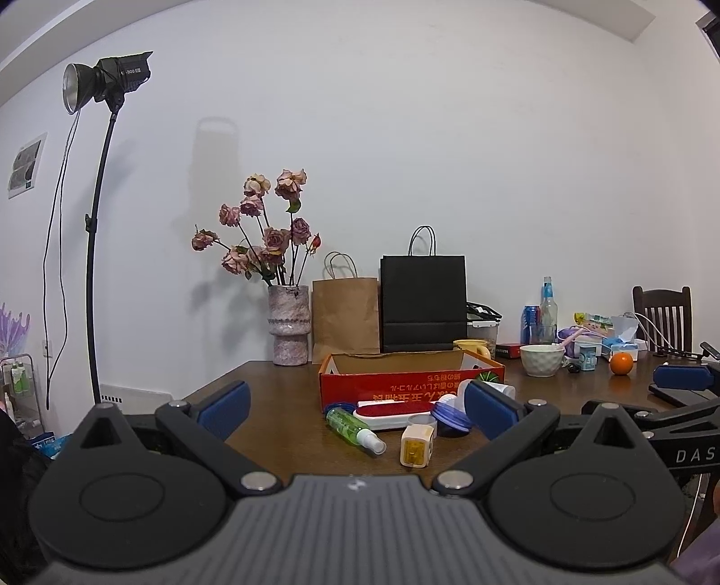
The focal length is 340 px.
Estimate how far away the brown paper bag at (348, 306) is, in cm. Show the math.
Real size ≈ 21.0 cm
Edges: (312, 308), (377, 306)
Apparent size = sqrt((377 - 312)^2 + (308 - 306)^2) = 65 px
Depth = focal length * real size / apparent size = 340 * 21.0 / 65 = 109.8 cm
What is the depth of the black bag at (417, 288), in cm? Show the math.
Real size ≈ 25.8 cm
Edges: (380, 290), (465, 287)
Apparent size = sqrt((465 - 380)^2 + (290 - 287)^2) = 85 px
Depth = focal length * real size / apparent size = 340 * 25.8 / 85 = 103.2 cm
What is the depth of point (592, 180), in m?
1.081
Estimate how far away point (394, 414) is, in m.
0.473
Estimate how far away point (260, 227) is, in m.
1.085
